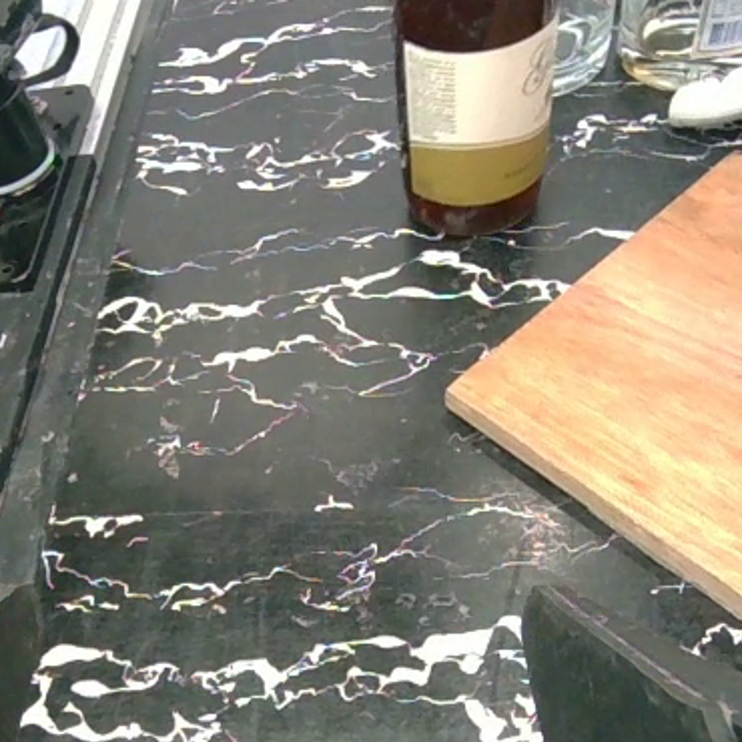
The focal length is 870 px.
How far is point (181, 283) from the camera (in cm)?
48.0
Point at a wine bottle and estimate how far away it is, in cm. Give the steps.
Position in the image: (474, 45)
Opposite edges: (400, 118), (548, 118)
Apparent span = 548 - 400 = 148 px
True span ≈ 7.2 cm
Depth = focal length · true span / apparent span = 870 · 7.2 / 148 = 42.3 cm
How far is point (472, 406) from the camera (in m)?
0.381
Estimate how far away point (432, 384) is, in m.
0.410
